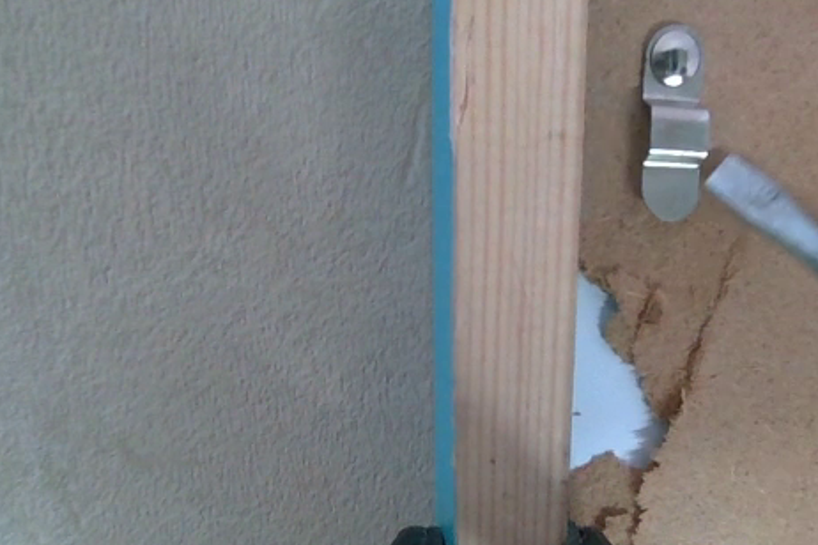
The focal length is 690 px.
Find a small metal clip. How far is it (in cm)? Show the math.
Pixel: (671, 76)
Edge pixels: (676, 25), (676, 220)
Size in the image = 220 − 25 = 195 px
Physical size ≈ 2.5 cm
Distance from the camera = focal length × physical size ÷ size in the image = 690 × 2.5 ÷ 195 = 8.8 cm
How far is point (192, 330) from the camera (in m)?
0.090
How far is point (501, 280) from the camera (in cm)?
6.9
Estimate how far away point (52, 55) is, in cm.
8.0
